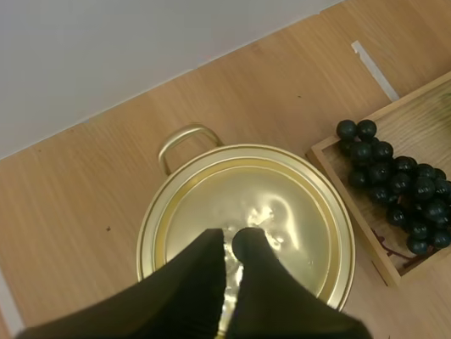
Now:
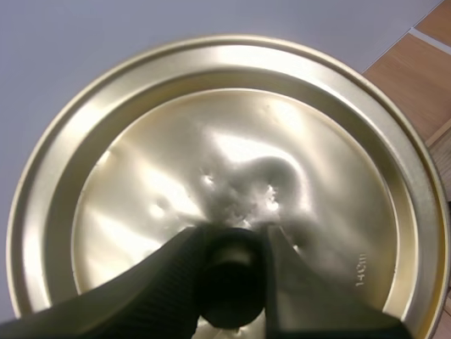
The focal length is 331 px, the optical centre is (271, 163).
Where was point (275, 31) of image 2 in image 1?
out of view
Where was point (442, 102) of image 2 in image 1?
[435, 56]
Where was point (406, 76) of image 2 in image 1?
[407, 14]
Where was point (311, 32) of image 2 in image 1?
out of view
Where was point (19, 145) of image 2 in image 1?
out of view
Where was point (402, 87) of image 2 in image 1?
[399, 24]
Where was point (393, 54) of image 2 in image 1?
out of view
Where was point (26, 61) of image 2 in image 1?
out of view
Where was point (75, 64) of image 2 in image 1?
out of view
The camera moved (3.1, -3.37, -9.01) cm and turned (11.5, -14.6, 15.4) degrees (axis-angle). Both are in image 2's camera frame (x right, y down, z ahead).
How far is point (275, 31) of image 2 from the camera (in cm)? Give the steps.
Same point in image 1: out of view, so can't triangulate
Depth by eye ≈ 34.2 cm
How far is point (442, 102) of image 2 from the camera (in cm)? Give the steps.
Same point in image 1: (435, 56)
Lens distortion: small
Without the rotation = (435, 56) rotated by (-11.5, 14.6, -15.4) degrees = (510, 59)
Parallax in x = 510 − 442 = 68 px
Pixels from centre = 510 − 271 = 239 px
Depth = (focal length × move right − pixels from centre × move ahead) ÷ parallax = (331 × 3.1 − 239 × (-9.01)) ÷ 68 = (1026.1 − (-2153.39)) ÷ 68 = 3179.49 ÷ 68 = 46.8 cm
